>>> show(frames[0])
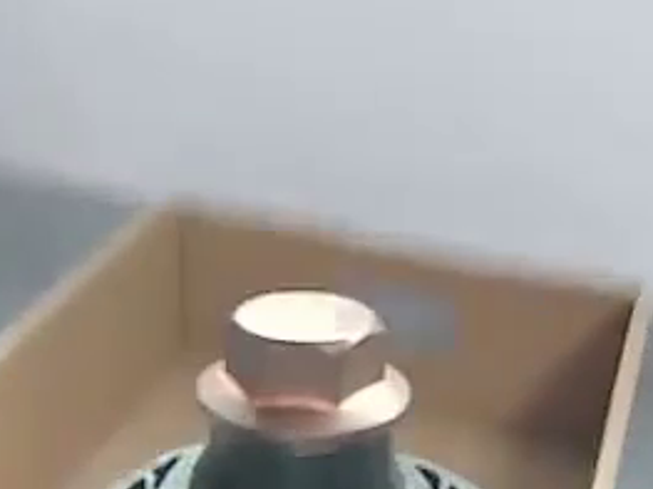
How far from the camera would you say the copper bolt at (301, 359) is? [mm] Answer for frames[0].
114
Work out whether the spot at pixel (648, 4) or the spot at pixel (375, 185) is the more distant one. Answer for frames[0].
spot at pixel (375, 185)
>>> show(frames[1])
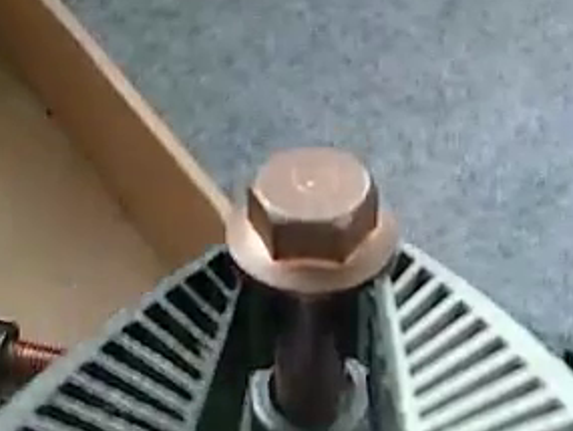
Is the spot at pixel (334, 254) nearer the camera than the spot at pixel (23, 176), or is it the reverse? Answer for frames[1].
spot at pixel (334, 254)
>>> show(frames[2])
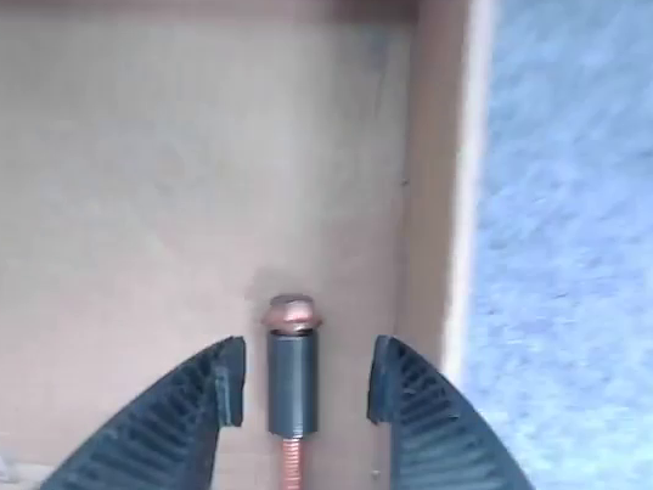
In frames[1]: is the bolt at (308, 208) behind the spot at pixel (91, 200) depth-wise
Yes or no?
no
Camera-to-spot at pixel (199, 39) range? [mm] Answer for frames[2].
198
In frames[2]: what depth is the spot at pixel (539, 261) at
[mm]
195
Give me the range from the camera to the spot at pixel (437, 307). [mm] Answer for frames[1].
105
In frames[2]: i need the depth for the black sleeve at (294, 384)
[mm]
192
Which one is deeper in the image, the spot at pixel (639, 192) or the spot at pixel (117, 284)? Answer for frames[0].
spot at pixel (639, 192)
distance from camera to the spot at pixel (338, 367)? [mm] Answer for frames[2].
198
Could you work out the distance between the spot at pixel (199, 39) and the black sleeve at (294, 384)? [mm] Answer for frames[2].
127
